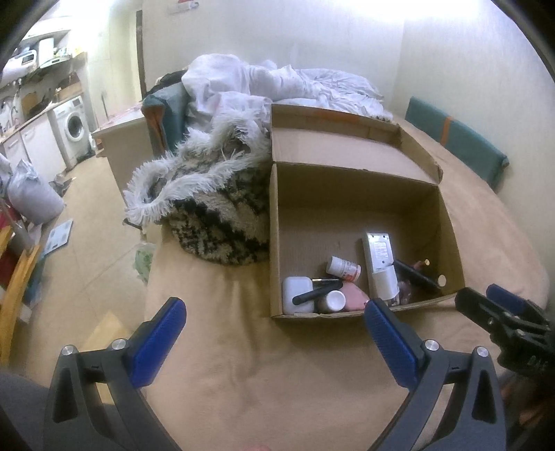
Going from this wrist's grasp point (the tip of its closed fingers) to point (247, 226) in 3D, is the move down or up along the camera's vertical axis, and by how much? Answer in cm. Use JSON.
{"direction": "up", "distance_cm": 4.9}

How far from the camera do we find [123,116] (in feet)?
2.068

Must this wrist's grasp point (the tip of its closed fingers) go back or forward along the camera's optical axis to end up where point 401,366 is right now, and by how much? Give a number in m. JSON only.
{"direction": "back", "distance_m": 0.069}

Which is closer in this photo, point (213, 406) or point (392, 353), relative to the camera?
point (392, 353)

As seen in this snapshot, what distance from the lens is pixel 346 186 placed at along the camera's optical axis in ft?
0.982

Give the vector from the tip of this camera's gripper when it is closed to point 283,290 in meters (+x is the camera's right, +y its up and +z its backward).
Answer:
(0.012, -0.039, -0.154)

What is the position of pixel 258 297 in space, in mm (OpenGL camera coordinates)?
(-23, -85, -289)

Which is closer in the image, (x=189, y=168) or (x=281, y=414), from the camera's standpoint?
(x=281, y=414)

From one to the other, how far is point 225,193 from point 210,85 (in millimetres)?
398

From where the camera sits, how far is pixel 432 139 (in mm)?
1017

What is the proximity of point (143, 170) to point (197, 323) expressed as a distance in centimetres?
29.0

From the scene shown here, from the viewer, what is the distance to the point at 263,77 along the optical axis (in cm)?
72.6

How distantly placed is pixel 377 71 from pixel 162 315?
82.30 inches

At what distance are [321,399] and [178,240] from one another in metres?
0.318

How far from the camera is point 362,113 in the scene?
0.962m

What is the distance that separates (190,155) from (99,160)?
7.096ft

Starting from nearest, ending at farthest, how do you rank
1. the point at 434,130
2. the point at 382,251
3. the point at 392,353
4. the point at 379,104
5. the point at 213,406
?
1. the point at 392,353
2. the point at 213,406
3. the point at 382,251
4. the point at 434,130
5. the point at 379,104

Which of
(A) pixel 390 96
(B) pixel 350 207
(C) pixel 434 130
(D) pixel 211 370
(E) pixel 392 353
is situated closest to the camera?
(E) pixel 392 353

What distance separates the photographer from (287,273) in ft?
1.009

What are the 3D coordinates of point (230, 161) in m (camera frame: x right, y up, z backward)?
(-0.070, 0.117, -0.318)

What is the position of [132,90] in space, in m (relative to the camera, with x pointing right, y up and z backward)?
(-2.363, 2.419, -2.324)

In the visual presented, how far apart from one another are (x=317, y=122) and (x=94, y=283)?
111.0 cm

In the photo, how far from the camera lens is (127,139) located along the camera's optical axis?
0.617m

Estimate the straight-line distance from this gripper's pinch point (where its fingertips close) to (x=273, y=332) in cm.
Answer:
15.4

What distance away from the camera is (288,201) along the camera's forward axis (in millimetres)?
336

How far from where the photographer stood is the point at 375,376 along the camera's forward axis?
214 millimetres

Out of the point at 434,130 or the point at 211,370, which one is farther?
the point at 434,130
